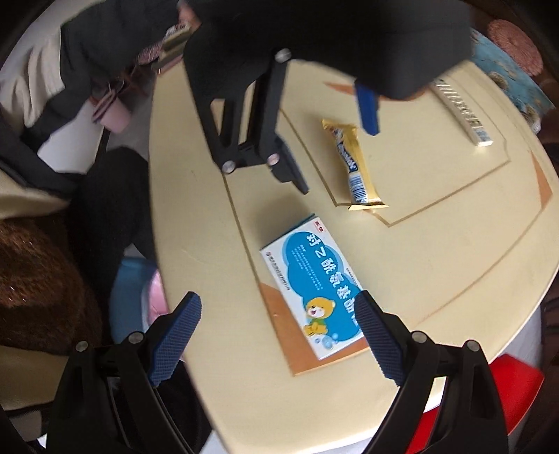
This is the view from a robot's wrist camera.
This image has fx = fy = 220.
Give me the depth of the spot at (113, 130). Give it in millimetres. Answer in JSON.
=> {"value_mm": 1096}
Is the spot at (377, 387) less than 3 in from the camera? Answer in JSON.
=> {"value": false}
